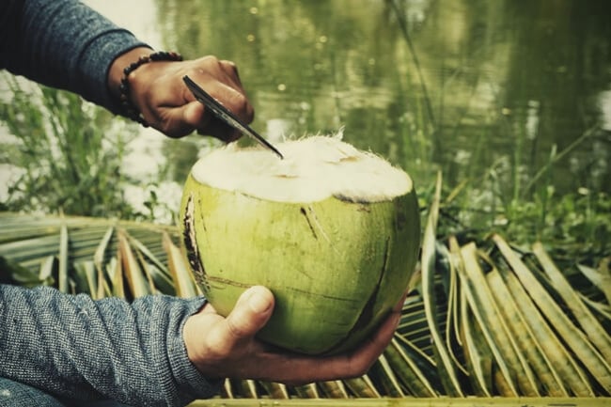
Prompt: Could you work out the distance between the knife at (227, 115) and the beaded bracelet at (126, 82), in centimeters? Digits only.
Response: 26.3

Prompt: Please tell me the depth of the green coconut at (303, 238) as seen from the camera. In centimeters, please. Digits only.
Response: 80.9

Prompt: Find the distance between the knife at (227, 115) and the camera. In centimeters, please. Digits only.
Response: 84.4

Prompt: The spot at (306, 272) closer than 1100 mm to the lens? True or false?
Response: true

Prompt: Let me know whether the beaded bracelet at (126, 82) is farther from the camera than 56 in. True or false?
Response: false

